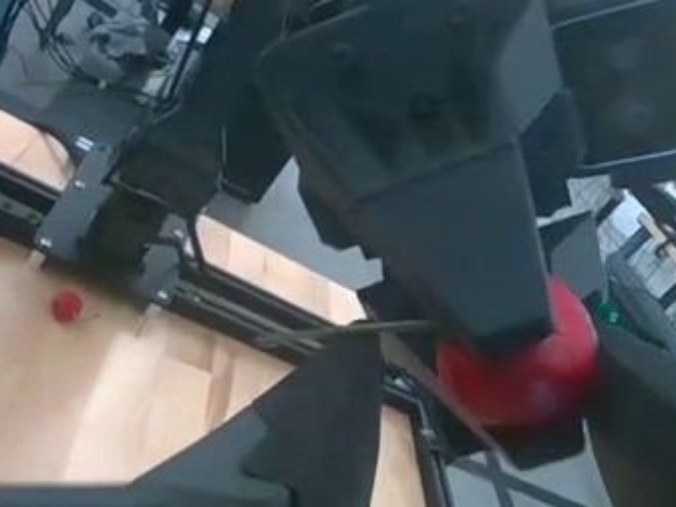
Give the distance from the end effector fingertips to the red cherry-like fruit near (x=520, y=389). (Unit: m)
approximately 0.013 m
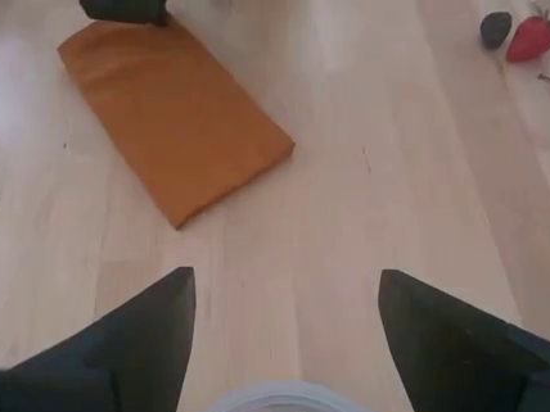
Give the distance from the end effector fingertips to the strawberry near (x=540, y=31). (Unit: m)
approximately 0.357 m
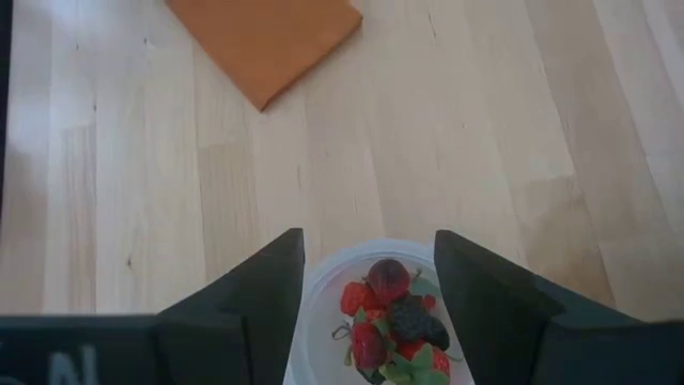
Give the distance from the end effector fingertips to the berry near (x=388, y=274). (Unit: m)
approximately 0.098 m
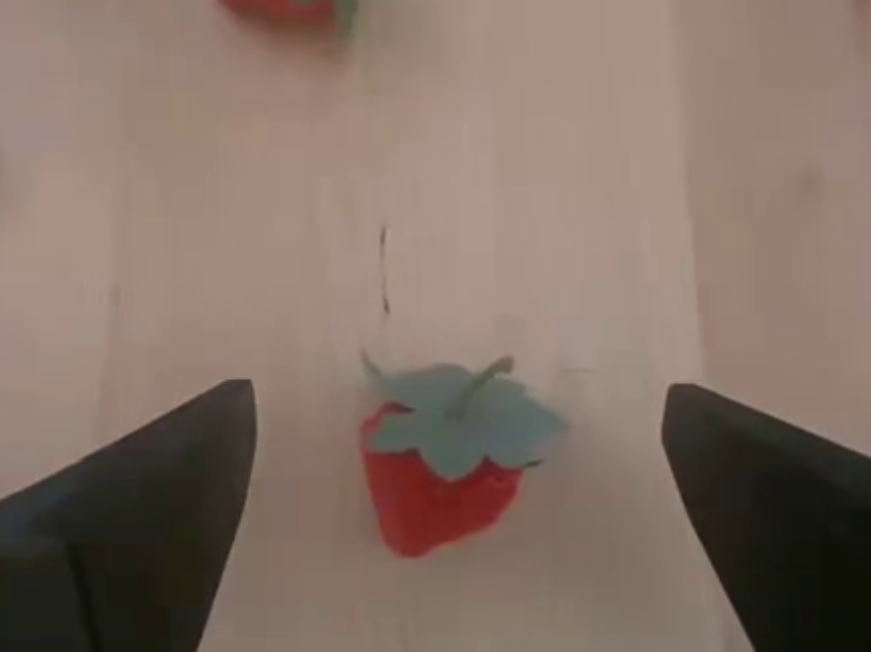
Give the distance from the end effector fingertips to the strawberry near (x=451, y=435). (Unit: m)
approximately 0.034 m
